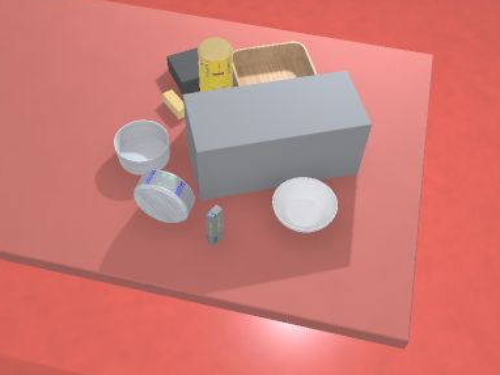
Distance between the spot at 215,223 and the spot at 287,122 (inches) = 7.0
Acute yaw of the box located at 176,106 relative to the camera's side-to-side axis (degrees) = 54
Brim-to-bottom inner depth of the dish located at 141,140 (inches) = 1.3
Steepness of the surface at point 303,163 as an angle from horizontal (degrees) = 90
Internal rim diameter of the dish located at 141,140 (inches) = 3.3
